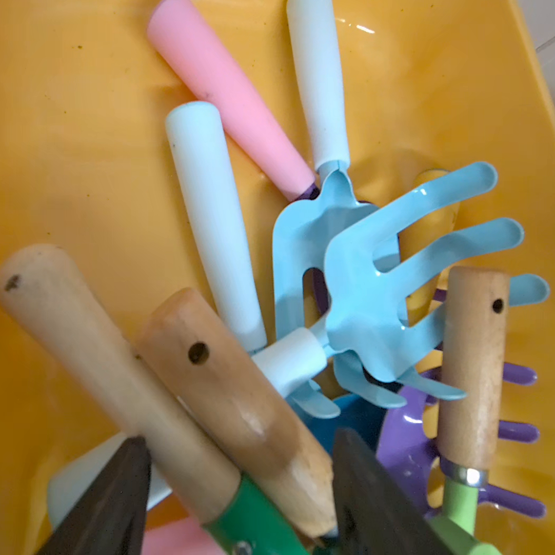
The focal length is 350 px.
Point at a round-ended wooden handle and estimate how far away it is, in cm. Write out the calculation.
Location: (187, 345)
Endpoints: (217, 441), (276, 392)
Size in pixels = sqrt((276 - 217)^2 + (441 - 392)^2) = 77 px
True size: about 2.1 cm
Depth = focal length * true size / size in pixels = 350 * 2.1 / 77 = 9.5 cm
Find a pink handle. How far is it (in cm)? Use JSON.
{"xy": [180, 33], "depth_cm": 14.1}
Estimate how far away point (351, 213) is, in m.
0.16
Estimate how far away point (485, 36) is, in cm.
17.7
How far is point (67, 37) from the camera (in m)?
0.15
